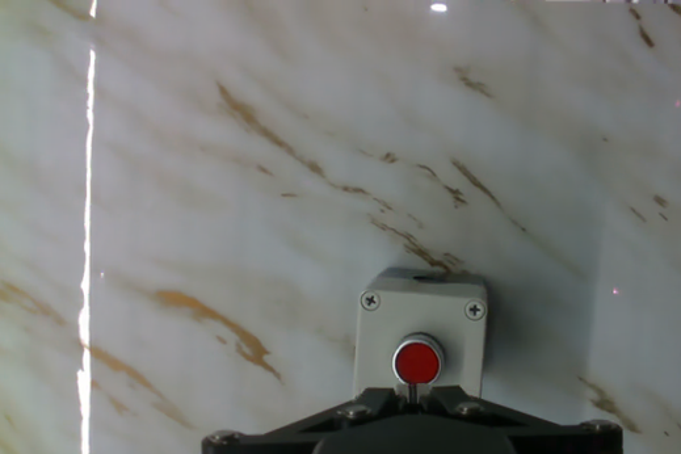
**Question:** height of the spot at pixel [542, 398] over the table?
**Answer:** 0.0 inches

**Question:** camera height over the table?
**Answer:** 14.4 inches

